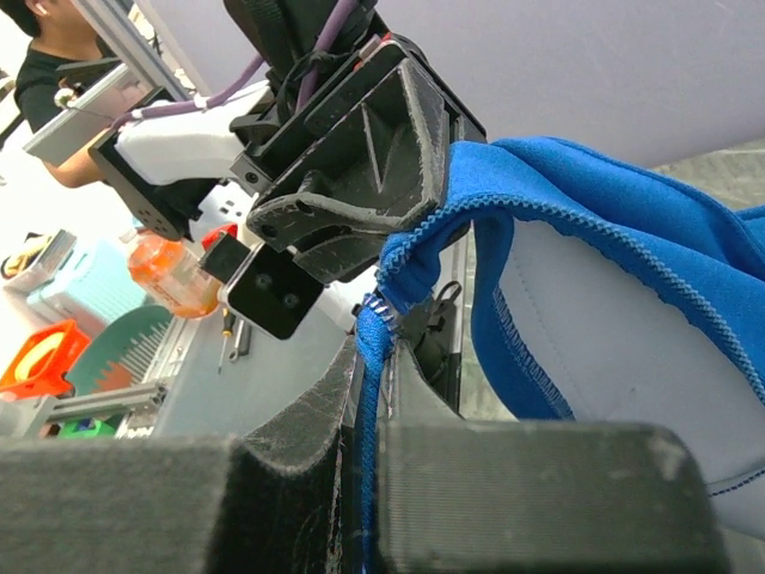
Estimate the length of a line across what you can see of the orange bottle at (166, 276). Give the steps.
Physical span: about 9.4 cm
Endpoints: (151, 294), (189, 251)
Span in the image = sqrt((189 - 151)^2 + (294 - 251)^2) = 57 px
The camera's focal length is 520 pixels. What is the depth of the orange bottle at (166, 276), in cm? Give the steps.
Distance from the camera = focal length * physical span / span in the image = 520 * 9.4 / 57 = 85.8 cm
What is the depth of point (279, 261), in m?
0.271
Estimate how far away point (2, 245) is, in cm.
241.4
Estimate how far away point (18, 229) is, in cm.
248.2
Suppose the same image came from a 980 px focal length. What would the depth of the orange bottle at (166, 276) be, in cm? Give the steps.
Distance from the camera = focal length * physical span / span in the image = 980 * 9.4 / 57 = 161.6 cm
